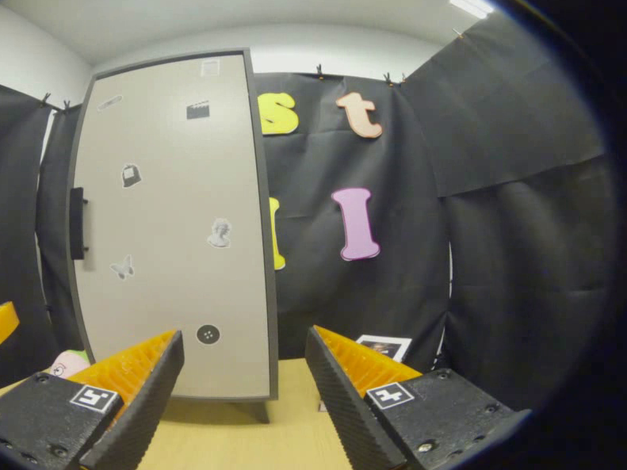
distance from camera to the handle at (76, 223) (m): 0.293
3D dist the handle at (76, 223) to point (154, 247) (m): 0.162
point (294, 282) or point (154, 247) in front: point (154, 247)
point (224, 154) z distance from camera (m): 0.391
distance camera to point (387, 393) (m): 0.073
